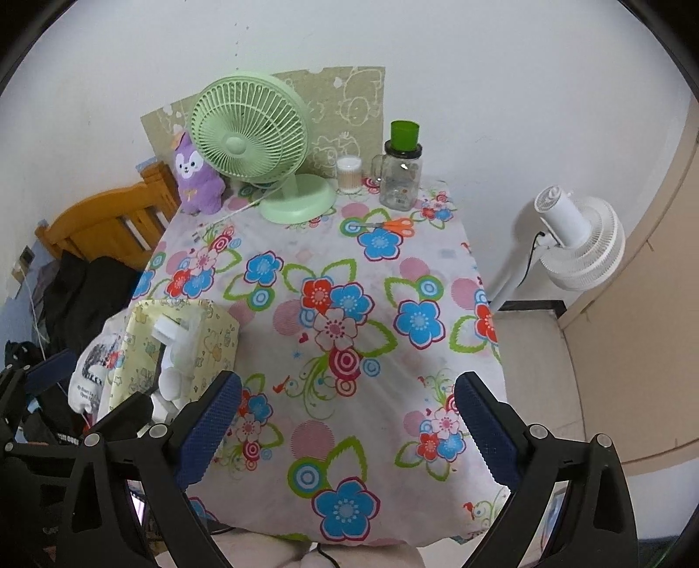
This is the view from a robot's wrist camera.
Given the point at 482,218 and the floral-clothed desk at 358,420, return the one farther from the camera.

The point at 482,218 is further away.

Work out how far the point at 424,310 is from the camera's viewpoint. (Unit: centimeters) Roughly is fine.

Approximately 41cm.

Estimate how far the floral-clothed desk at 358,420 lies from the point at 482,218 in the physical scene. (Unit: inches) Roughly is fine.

The distance is about 27in.

